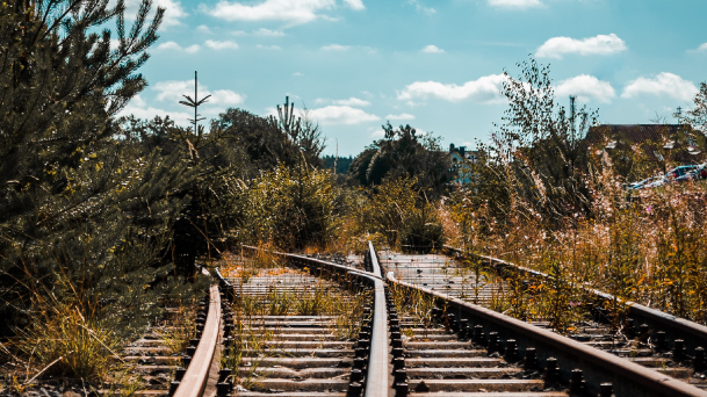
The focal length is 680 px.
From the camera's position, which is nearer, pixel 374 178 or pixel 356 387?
pixel 356 387

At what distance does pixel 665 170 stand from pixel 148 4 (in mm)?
7220

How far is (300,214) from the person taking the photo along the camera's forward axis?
15.0 m

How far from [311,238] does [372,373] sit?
11175 millimetres

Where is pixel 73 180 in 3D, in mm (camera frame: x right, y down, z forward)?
(-2282, -147, 5494)

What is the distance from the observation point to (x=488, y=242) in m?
10.8

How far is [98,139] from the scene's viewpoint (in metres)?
6.08

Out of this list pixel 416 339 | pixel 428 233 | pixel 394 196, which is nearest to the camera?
pixel 416 339

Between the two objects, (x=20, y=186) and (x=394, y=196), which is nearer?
(x=20, y=186)

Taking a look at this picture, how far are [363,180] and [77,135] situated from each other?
59.1 meters

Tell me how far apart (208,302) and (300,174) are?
9.01 metres

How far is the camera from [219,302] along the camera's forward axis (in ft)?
20.7

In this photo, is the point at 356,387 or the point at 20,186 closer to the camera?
the point at 356,387

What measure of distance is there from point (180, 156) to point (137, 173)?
17.9 inches

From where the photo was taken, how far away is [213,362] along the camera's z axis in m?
4.27

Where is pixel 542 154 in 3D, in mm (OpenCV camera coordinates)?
(4060, -934, 14641)

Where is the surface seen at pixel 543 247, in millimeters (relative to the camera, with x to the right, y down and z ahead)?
(2060, 535, 7377)

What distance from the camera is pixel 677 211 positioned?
5817 millimetres

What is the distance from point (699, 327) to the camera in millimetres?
4598

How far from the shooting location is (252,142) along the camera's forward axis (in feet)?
161

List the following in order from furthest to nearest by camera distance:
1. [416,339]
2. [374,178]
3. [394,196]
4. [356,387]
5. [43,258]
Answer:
[374,178] > [394,196] > [416,339] > [43,258] > [356,387]

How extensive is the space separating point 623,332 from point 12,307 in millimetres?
4503

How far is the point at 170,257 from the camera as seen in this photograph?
344 inches
